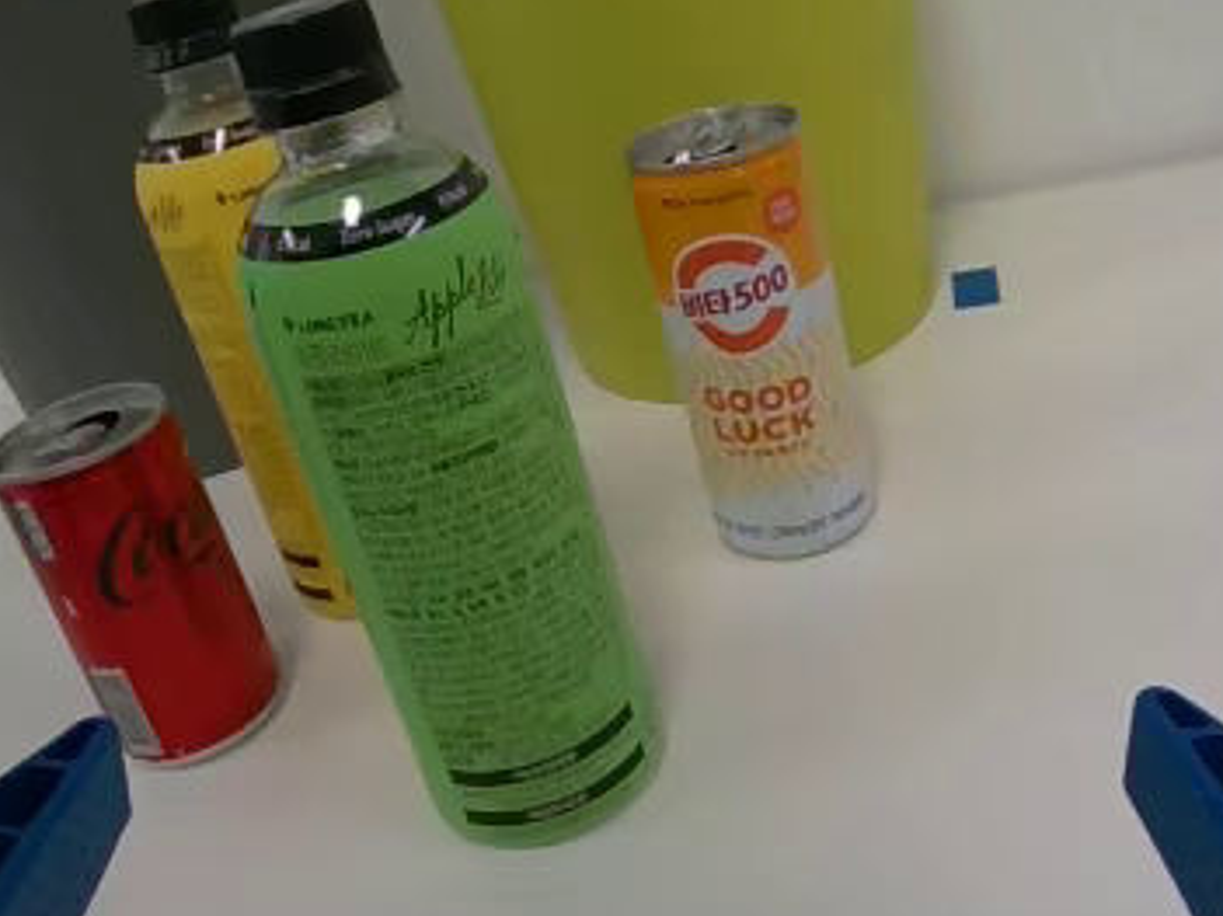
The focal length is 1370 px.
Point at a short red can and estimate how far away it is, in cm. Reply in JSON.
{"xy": [141, 572], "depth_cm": 38.0}
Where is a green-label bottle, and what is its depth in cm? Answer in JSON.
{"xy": [444, 468], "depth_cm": 29.4}
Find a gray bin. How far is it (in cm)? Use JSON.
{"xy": [40, 99], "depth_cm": 50.4}
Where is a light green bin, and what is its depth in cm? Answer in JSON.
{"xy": [684, 36], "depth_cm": 46.7}
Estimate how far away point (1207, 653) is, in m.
0.348
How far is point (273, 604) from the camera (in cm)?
47.8
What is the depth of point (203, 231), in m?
0.398
